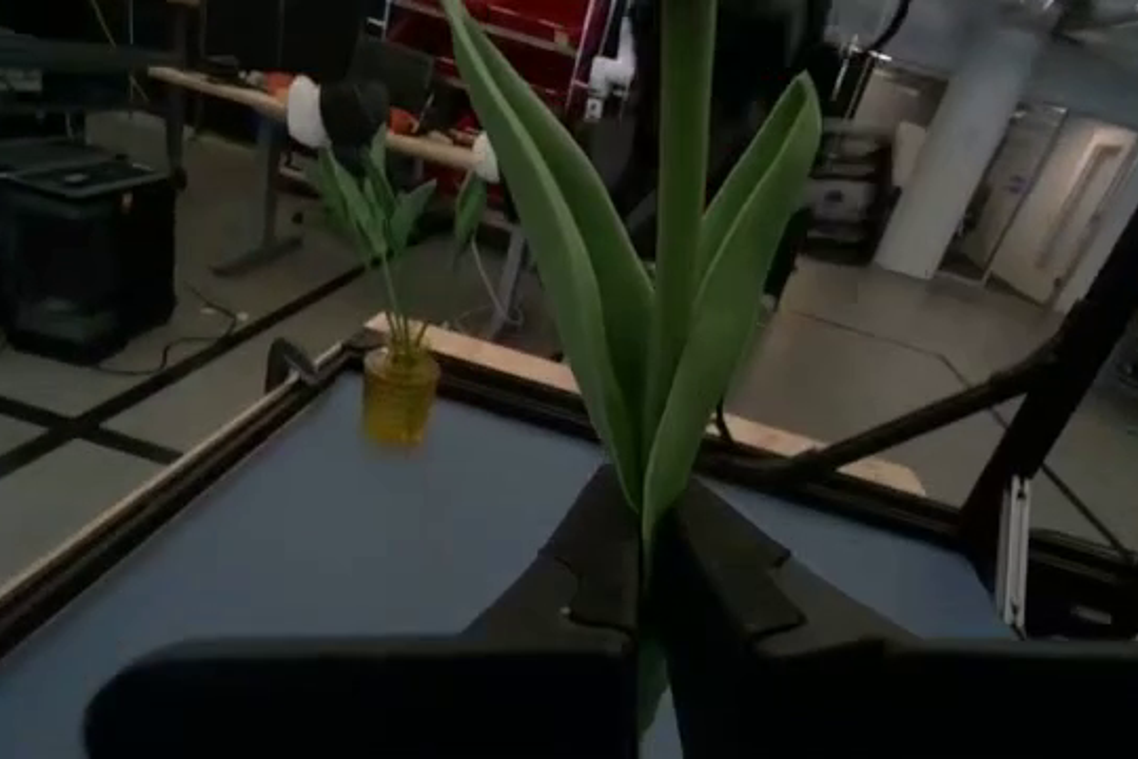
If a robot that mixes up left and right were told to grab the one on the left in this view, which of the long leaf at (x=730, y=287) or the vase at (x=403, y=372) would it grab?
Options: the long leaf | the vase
the long leaf
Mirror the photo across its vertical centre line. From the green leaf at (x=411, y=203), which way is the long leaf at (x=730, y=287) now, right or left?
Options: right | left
left
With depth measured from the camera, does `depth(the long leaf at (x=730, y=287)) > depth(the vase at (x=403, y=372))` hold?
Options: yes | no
no
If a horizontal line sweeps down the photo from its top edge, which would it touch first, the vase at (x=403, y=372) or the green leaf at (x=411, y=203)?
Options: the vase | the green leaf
the green leaf
